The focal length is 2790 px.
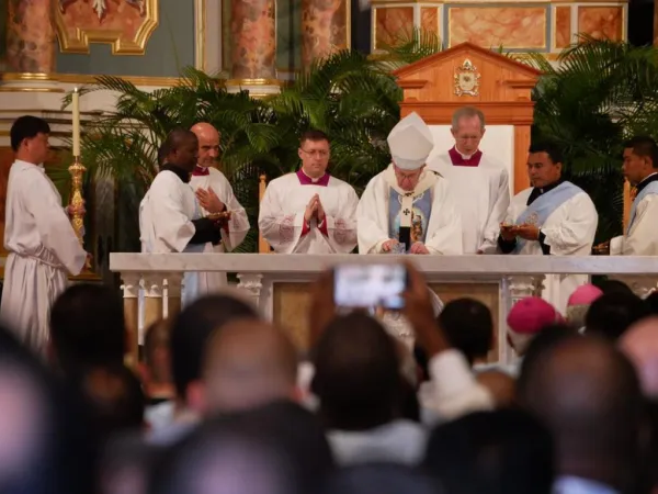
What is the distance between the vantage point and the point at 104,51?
91.0 ft

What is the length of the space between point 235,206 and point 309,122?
15.8 ft

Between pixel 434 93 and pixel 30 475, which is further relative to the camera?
pixel 434 93

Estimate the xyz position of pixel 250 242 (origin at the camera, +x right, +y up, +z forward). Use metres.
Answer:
(-0.69, 0.04, 24.50)

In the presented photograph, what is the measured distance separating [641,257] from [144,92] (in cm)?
1041

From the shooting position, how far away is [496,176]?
2067cm

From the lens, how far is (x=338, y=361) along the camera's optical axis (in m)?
5.30

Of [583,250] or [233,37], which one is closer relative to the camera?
[583,250]

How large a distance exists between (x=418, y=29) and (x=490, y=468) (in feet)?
77.1

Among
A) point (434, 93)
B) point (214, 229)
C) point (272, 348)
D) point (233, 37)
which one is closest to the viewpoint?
point (272, 348)

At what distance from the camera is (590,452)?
189 inches

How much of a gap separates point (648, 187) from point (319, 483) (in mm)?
15345

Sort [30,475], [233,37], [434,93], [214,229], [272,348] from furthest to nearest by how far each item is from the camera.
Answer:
[233,37] → [434,93] → [214,229] → [272,348] → [30,475]

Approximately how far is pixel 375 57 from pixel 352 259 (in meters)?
11.9

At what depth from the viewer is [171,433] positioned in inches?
213

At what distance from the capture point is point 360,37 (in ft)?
99.5

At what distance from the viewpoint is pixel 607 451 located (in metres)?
4.77

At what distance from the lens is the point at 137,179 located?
26.0 m

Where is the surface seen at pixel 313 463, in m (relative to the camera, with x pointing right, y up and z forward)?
(-0.02, -0.28, 3.65)

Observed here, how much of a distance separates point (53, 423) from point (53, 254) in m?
15.5

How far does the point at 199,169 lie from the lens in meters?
20.6

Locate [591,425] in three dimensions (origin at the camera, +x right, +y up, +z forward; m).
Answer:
(0.45, -0.31, 4.79)

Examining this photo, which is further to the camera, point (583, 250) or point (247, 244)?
point (247, 244)
